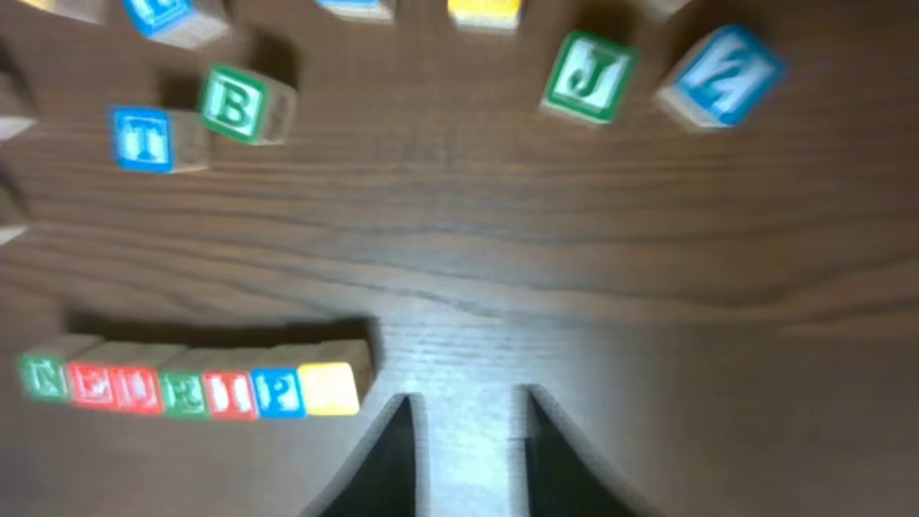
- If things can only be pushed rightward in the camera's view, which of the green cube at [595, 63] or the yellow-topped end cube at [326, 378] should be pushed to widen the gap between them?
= the green cube
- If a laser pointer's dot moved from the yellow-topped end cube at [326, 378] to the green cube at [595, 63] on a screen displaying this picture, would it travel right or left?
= right
